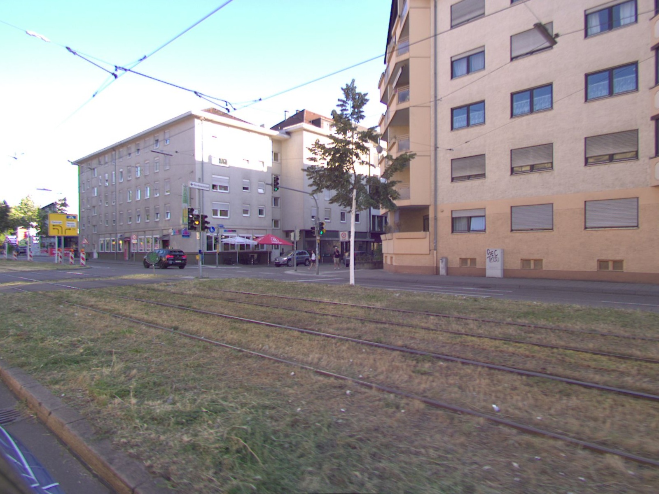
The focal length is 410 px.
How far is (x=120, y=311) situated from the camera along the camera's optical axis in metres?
9.31

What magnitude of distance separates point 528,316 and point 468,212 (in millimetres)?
14692

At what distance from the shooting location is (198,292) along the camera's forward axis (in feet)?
42.7

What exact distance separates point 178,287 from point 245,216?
32211mm

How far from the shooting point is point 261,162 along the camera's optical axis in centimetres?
4796

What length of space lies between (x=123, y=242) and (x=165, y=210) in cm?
1155

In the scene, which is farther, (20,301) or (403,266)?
(403,266)

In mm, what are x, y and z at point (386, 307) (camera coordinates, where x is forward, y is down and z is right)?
(9411, 1347, 1314)

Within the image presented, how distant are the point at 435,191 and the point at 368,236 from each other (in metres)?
33.5

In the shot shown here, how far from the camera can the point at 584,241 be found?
17.9 m

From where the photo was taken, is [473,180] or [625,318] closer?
[625,318]

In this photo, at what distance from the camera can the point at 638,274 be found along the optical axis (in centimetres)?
1653

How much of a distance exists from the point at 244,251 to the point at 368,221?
63.9ft

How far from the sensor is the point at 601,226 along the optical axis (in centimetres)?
1741

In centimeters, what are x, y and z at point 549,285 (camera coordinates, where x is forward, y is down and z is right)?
(1627, 149, 888)

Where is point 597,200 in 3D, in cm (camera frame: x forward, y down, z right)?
(1758, -197, 1174)

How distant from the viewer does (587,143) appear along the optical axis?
17.8m

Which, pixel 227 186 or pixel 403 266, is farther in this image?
pixel 227 186

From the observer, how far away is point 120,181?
5454cm

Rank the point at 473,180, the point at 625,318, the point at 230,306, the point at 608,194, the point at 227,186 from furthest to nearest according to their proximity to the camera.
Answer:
1. the point at 227,186
2. the point at 473,180
3. the point at 608,194
4. the point at 230,306
5. the point at 625,318

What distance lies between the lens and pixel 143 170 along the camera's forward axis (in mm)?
49676

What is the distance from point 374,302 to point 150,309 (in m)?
5.15

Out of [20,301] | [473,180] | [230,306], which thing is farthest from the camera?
[473,180]
